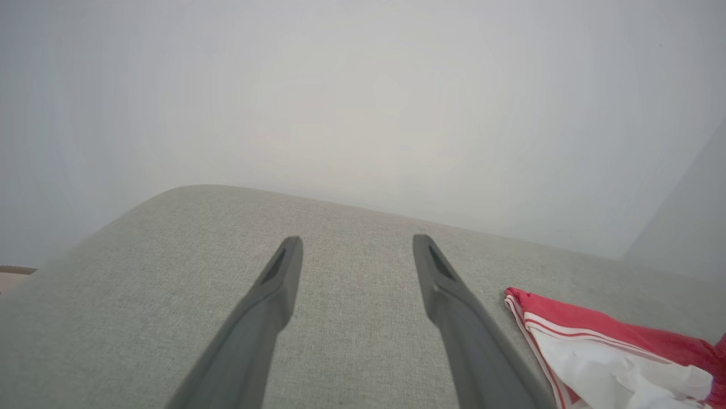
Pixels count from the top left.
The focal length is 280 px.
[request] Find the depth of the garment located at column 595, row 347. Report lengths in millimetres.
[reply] 230 mm
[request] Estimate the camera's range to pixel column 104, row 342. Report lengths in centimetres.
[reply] 19.3 cm
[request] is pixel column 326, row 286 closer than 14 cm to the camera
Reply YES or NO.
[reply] NO
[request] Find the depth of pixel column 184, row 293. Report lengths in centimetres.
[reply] 24.3 cm
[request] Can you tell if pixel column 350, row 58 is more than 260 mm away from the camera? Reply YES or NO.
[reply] YES
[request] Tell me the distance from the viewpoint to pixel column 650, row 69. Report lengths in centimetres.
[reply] 47.4 cm
